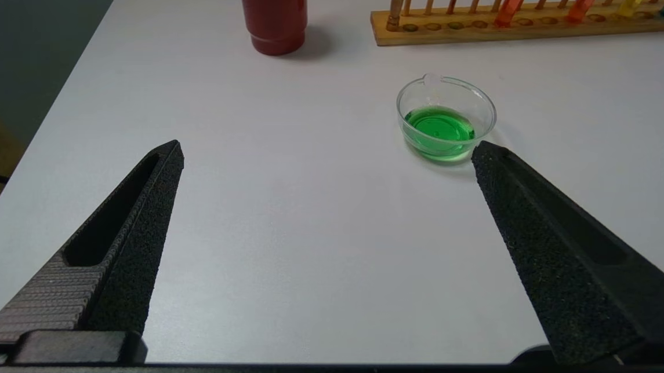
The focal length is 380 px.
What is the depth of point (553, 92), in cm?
41.0
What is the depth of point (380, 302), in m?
0.28
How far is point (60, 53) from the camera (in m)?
0.75
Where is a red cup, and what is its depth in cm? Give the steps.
Location: (274, 5)
Edges: (243, 7), (306, 7)
Apparent size = 306 - 243 = 63 px
Physical size ≈ 7.4 cm
Distance = focal length · physical size / apparent size = 380 · 7.4 / 63 = 44.6 cm
